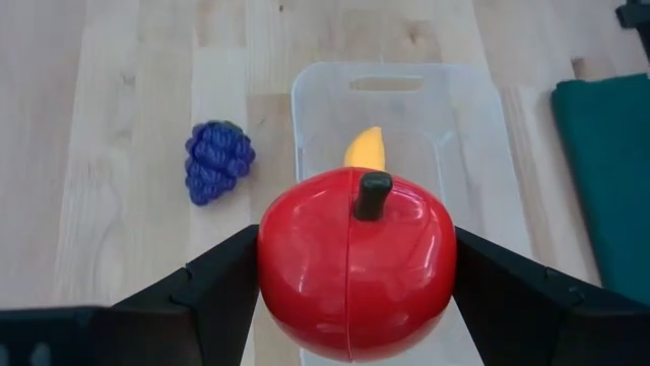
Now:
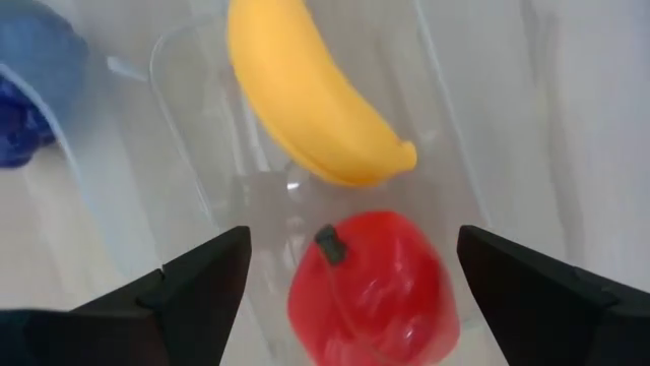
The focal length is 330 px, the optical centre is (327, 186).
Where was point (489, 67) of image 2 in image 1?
[446, 201]
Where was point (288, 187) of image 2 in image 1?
hidden
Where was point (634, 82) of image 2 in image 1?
[514, 221]
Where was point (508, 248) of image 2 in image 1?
on the gripper
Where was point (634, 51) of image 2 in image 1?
[512, 206]
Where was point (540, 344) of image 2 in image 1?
on the gripper
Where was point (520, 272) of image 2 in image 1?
on the gripper
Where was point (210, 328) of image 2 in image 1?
on the gripper
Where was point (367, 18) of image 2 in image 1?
[390, 168]
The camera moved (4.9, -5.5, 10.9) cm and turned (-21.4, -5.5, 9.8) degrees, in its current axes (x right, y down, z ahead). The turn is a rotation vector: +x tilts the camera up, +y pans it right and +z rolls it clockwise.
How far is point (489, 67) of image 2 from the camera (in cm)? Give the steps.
Match in image 1: (446, 201)
Lens distortion: small
Without the rotation = (446, 201) rotated by (21.4, 5.5, -9.8) degrees = (483, 45)
Disparity in y = 45 − 67 = -22 px
Pixels from centre = 45 − 186 = -141 px
Depth = (focal length × move down − pixels from centre × move ahead) ÷ disparity = (330 × (-5.5) − (-141) × 10.9) ÷ (-22) = (-1815 − (-1536.9)) ÷ (-22) = -278.1 ÷ (-22) = 12.6 cm
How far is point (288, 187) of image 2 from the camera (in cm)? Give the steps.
Match in image 1: hidden, so can't triangulate
Depth ≈ 13.8 cm
